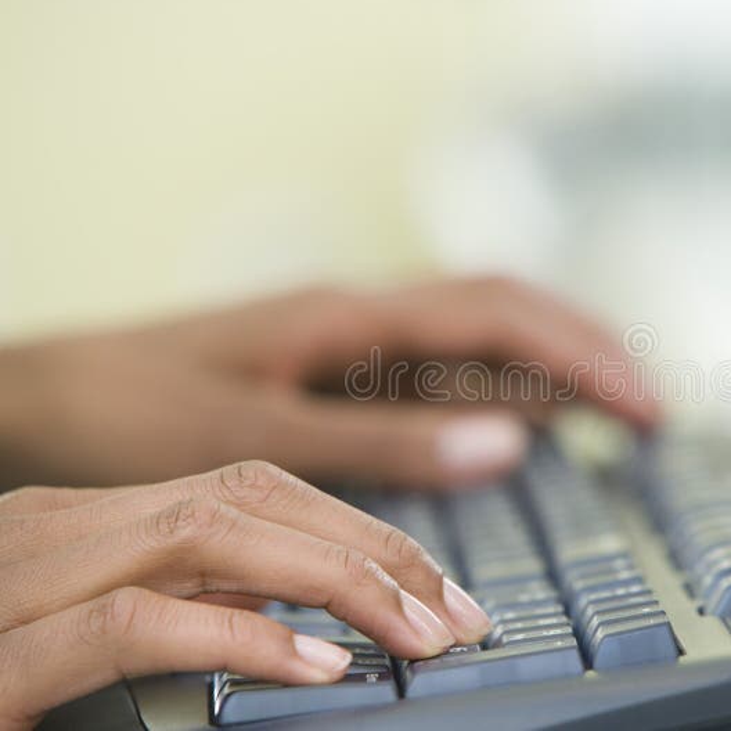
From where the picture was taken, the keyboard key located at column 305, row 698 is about 40.3 centimetres away.
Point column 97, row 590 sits 42.1 centimetres from the camera.
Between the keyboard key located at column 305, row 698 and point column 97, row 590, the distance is 5.2 centimetres.
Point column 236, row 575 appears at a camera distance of 42.0 centimetres.
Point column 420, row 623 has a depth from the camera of 41.9 centimetres.
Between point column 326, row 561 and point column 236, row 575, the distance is 1.9 centimetres.
